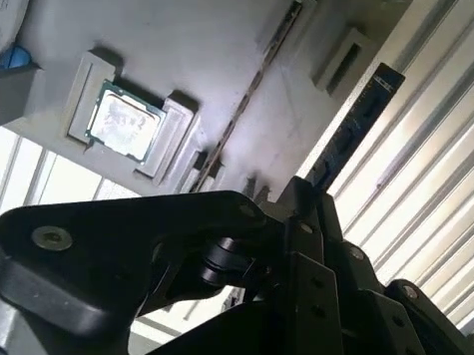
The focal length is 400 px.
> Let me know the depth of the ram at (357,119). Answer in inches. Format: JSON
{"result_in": 5.5}
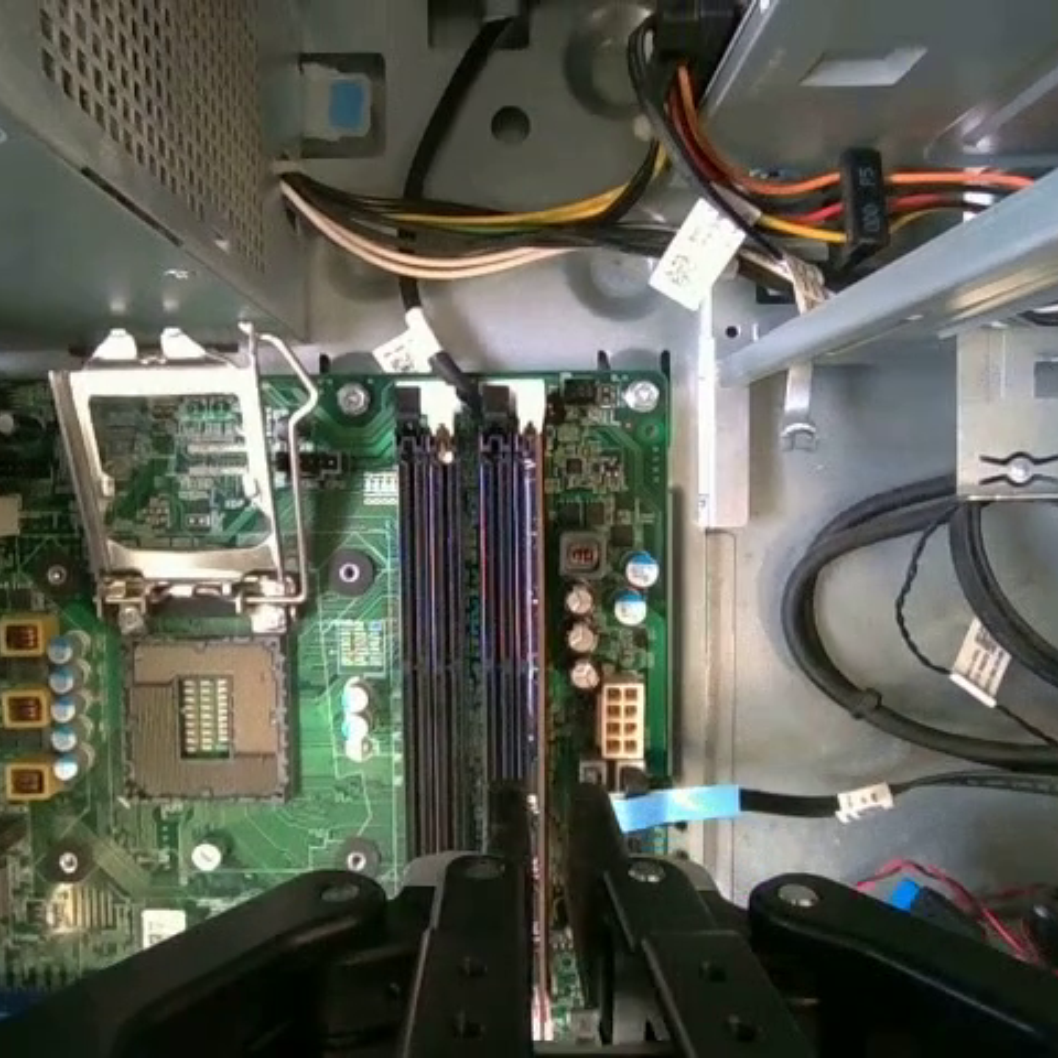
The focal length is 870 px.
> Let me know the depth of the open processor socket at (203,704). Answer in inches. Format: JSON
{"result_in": 8.7}
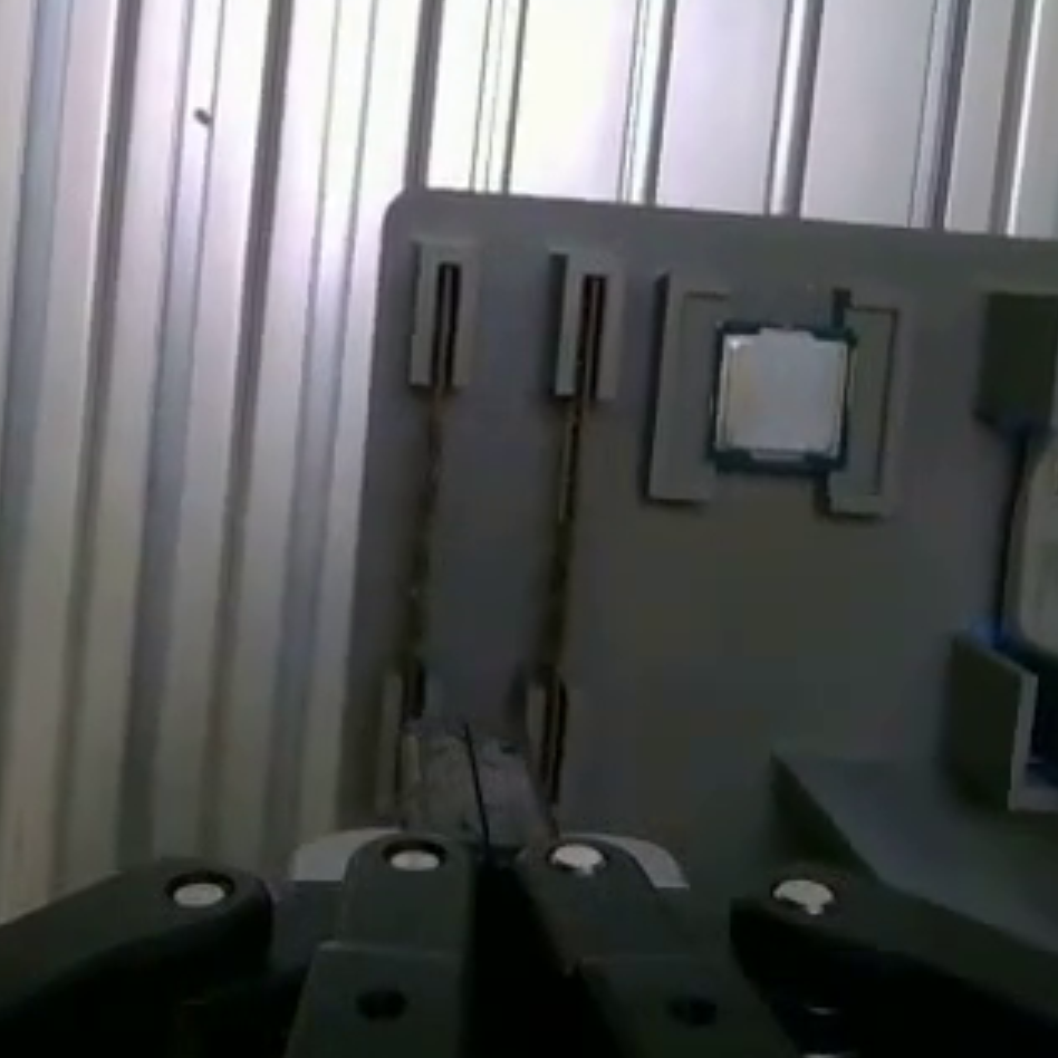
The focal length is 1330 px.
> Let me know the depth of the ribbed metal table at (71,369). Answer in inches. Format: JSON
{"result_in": 13.9}
